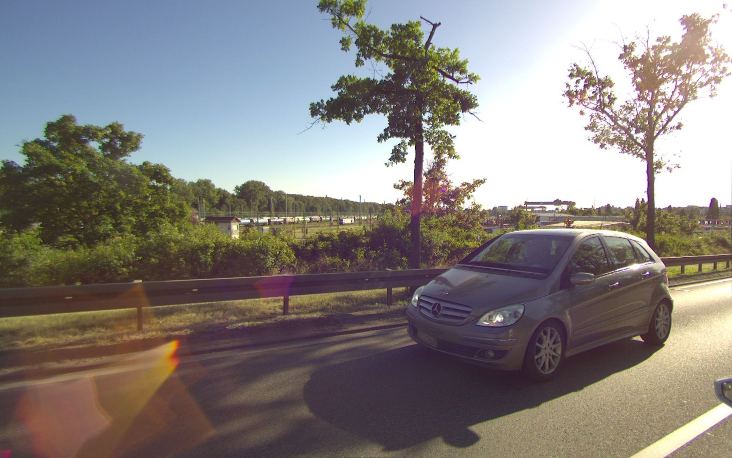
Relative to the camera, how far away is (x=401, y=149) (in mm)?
8386

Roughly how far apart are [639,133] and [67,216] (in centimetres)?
2242

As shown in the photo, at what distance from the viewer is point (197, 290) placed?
4.99 metres

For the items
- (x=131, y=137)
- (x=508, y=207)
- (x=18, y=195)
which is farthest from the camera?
(x=508, y=207)

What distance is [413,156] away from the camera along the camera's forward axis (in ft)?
26.5

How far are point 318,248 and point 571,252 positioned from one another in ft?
22.3

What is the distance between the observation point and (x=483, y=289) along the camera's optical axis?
4993 mm

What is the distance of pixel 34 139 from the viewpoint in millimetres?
12137

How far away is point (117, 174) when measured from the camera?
1227 centimetres

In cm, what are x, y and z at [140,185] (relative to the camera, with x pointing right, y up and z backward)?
(-759, 148, -1250)

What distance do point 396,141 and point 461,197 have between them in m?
9.85

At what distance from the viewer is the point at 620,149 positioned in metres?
16.3

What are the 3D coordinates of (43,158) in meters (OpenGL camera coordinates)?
(-9.68, 2.09, -11.17)

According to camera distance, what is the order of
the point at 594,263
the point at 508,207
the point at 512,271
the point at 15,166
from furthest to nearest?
the point at 508,207
the point at 15,166
the point at 512,271
the point at 594,263

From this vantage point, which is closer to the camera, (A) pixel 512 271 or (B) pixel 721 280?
(A) pixel 512 271

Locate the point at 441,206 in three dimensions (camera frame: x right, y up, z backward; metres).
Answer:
(3.08, 1.04, -15.97)

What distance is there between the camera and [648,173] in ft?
47.0

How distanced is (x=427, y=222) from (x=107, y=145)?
40.5 feet

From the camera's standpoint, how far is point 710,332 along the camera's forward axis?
5.87 m

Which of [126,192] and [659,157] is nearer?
[126,192]

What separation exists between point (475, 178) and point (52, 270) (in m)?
14.4

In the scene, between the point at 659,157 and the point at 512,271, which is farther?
the point at 659,157

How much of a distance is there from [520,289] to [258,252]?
6663 mm
